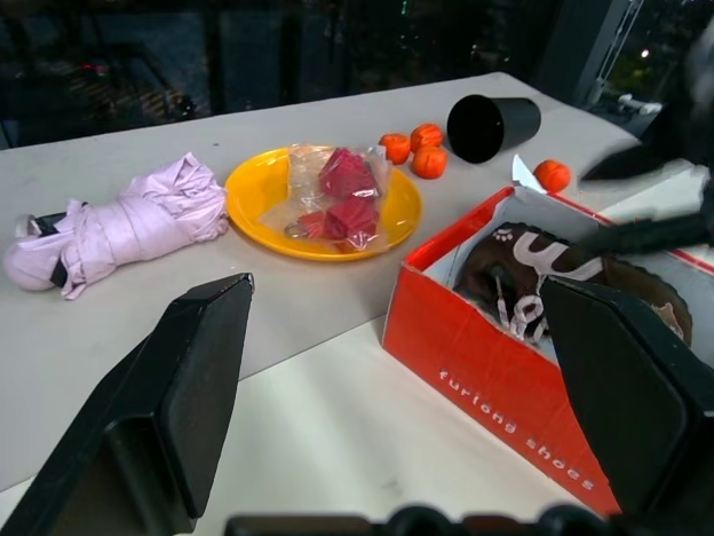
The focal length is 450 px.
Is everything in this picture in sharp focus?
No, parts at the edges are blurry
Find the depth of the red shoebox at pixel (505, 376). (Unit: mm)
approx. 253 mm
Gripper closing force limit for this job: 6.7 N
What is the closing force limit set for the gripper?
6.7 N
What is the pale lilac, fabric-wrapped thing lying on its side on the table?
A folded umbrella
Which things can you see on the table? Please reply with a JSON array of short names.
["umbrella", "plate", "plastic bag with red contents", "small orange balls", "black cup", "shoebox", "brown shoe"]
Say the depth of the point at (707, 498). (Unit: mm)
approx. 61 mm
